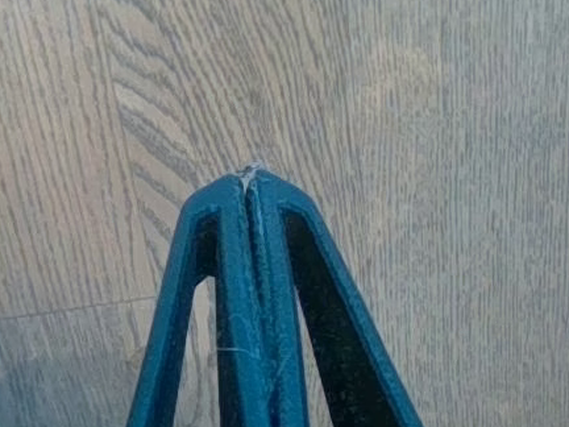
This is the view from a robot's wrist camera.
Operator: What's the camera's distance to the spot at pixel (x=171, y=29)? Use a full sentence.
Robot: The z-distance from the camera to the spot at pixel (x=171, y=29) is 441 mm.
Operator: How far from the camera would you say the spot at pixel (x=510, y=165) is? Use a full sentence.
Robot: The camera is separated from the spot at pixel (x=510, y=165) by 485 mm.
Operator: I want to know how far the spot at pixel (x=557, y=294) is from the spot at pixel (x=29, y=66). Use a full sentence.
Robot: The distance separating the spot at pixel (x=557, y=294) and the spot at pixel (x=29, y=66) is roughly 330 mm.
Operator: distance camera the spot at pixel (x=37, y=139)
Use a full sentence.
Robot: The camera sees the spot at pixel (x=37, y=139) at a depth of 457 mm.
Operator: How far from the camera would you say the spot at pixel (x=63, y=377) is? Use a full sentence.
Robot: In camera coordinates, the spot at pixel (x=63, y=377) has a depth of 516 mm.
